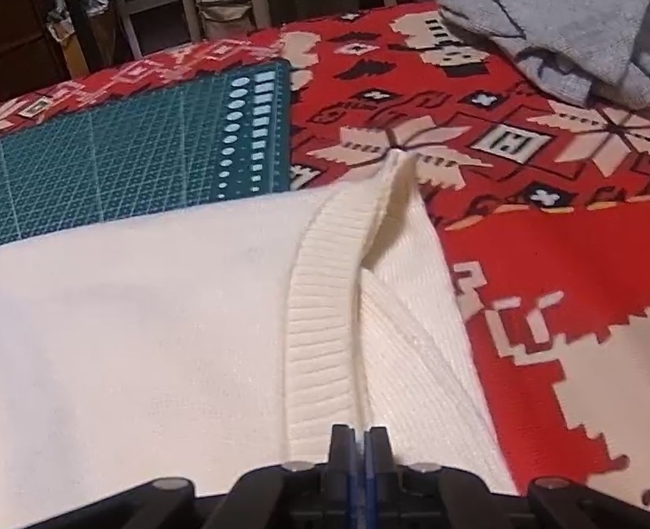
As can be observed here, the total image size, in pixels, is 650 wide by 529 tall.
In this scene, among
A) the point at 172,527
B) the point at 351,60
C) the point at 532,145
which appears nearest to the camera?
the point at 172,527

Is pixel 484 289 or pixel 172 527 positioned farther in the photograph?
pixel 484 289

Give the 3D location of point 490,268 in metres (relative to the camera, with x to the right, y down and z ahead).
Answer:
(0.068, 0.001, 0.236)

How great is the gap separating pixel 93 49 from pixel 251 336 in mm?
1623

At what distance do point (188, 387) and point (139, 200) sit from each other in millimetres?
155

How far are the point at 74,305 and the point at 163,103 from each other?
0.732 ft

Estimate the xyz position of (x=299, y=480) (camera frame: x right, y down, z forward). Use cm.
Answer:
(-0.5, 3.9, 10.0)

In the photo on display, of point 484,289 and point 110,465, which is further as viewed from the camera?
point 484,289

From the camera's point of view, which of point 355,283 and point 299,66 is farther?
point 299,66

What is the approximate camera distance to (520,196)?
265mm

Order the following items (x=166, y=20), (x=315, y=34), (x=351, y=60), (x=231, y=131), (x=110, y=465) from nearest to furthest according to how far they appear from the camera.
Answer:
1. (x=110, y=465)
2. (x=231, y=131)
3. (x=351, y=60)
4. (x=315, y=34)
5. (x=166, y=20)

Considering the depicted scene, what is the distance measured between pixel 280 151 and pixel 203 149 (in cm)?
5.2

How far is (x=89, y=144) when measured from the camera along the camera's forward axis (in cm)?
39.7

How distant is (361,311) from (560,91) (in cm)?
20.8

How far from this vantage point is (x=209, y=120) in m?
0.380

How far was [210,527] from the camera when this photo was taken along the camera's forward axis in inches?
2.96

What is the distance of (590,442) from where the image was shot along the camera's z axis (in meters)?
0.170

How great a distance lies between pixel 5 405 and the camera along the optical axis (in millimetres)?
214

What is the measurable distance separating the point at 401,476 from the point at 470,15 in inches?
14.81

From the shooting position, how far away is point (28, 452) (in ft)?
0.643

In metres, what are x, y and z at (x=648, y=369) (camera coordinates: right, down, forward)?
(0.116, 0.036, 0.184)

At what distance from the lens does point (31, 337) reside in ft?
0.786

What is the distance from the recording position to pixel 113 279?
0.823 ft
